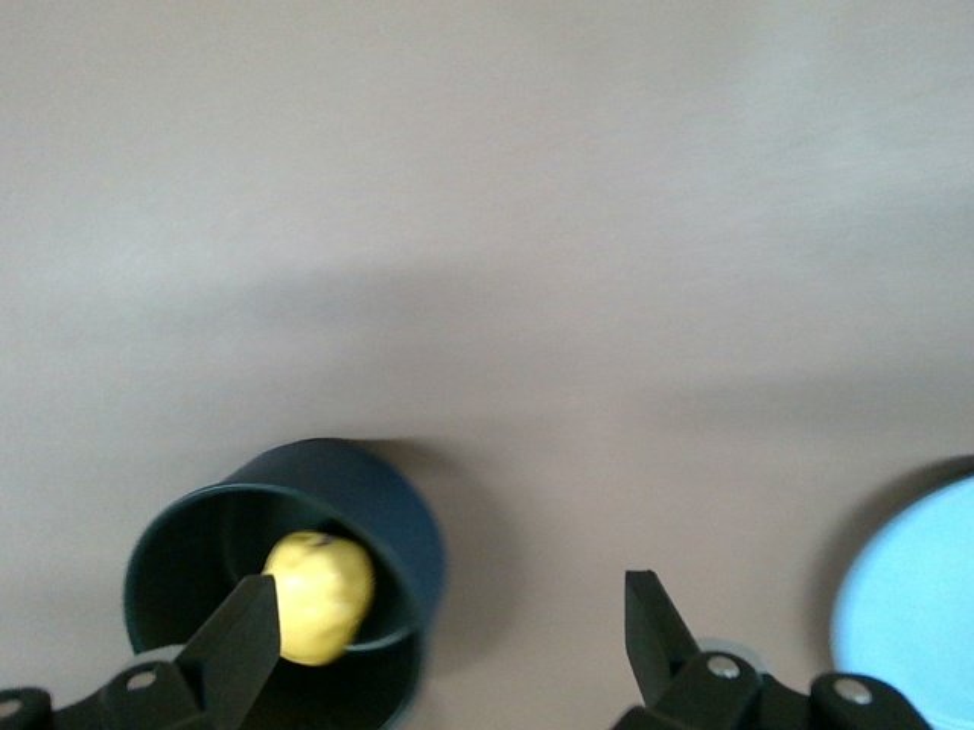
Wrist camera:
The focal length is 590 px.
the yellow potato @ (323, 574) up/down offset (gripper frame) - 8 centimeters down.
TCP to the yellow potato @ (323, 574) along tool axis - 17 centimeters.
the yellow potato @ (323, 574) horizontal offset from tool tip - 8 centimeters to the left.
